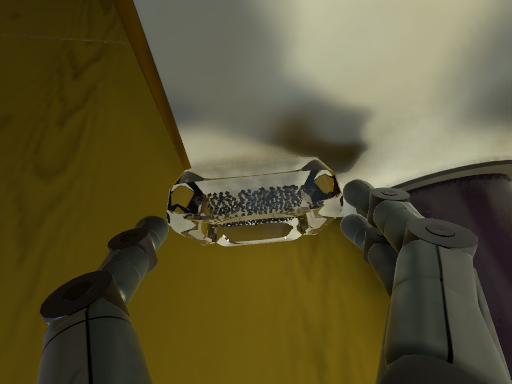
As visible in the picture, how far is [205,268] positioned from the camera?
22.1 centimetres

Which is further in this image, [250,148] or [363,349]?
[363,349]

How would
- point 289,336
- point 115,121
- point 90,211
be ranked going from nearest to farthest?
point 289,336 < point 90,211 < point 115,121

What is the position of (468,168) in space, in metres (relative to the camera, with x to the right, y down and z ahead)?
(0.146, -0.016, 0.140)

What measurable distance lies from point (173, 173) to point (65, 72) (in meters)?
0.242

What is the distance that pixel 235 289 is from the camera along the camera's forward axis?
0.217 m

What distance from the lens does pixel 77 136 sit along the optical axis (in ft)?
0.872

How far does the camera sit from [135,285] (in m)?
0.086

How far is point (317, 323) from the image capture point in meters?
0.213

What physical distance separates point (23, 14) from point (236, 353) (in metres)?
0.607

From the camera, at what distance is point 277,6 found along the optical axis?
49 mm

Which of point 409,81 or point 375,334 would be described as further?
point 375,334

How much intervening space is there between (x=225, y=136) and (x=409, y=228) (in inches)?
3.09

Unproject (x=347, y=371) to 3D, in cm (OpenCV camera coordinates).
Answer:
(9.0, 17.6, 20.0)

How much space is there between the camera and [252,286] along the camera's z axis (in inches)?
8.66

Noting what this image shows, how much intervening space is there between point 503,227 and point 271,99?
0.178 m

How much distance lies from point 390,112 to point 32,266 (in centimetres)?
32.3

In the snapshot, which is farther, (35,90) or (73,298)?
(35,90)

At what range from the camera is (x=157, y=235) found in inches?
4.50

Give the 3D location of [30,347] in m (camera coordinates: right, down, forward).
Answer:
(-0.199, 0.137, 0.180)

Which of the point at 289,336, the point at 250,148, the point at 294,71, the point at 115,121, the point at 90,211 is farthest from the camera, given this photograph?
the point at 115,121

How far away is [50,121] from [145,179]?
6.17 inches

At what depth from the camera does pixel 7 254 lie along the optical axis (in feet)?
0.673
